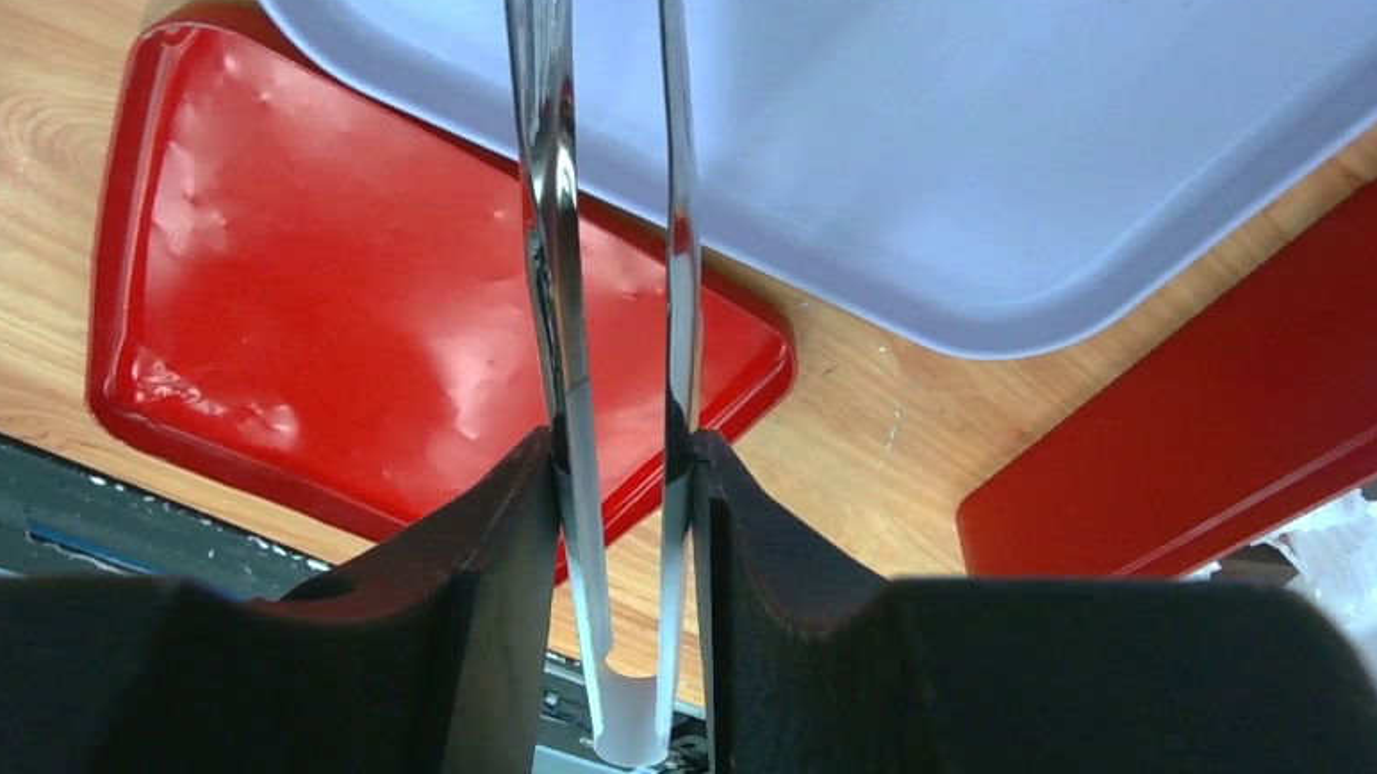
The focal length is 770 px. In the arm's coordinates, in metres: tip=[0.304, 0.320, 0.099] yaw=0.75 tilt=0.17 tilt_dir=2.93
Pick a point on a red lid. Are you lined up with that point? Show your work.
Red lid: pixel (316, 354)
Going straight down, the gripper lands at: (661, 242)
Gap right in the picture ~ -0.113 m
Gap up in the picture ~ -0.056 m
Picture right, in the arm's axes = (cos(yaw), sin(yaw)) = (cos(0.75), sin(0.75)) = (0.732, 0.682)
Picture up, in the arm's axes = (-sin(yaw), cos(yaw)) = (-0.682, 0.732)
Move = gap right * picture right + gap up * picture up = -0.113 * (0.732, 0.682) + (-0.056) * (-0.682, 0.732) = (-0.045, -0.118) m
Target = tip + move = (0.304, 0.320) + (-0.045, -0.118) = (0.259, 0.202) m
Length of the move = sqrt((-0.045)**2 + (-0.118)**2) = 0.126 m
Lined up (within 0.02 m)? 0.126 >= 0.02, so no
